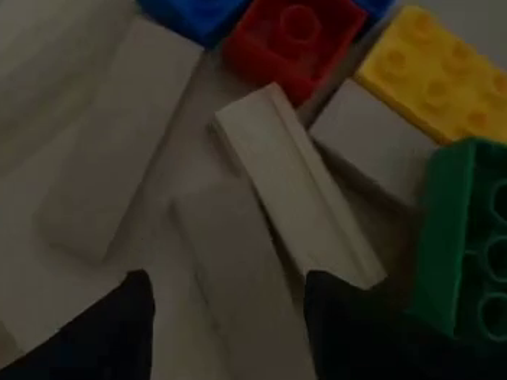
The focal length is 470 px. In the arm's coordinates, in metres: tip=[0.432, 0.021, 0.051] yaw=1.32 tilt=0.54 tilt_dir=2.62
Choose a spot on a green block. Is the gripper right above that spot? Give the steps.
Green block: at (488, 246)
Going straight down, the gripper lands at: (202, 297)
Offset right in the picture ≈ 0.076 m
Offset up in the picture ≈ 0.014 m
Picture right, in the arm's axes = (cos(yaw), sin(yaw)) = (cos(1.32), sin(1.32)) = (0.248, 0.969)
Picture up, in the arm's axes = (-sin(yaw), cos(yaw)) = (-0.969, 0.248)
Move = offset right × picture right + offset up × picture up = 0.076 × (0.248, 0.969) + 0.014 × (-0.969, 0.248) = (0.005, 0.077) m
New position = tip + move = (0.432, 0.021) + (0.005, 0.077) = (0.437, 0.098) m
Length of the move = √(0.005² + 0.077²) = 0.077 m
Lined up (within 0.02 m)? 0.077 ≥ 0.02, so no
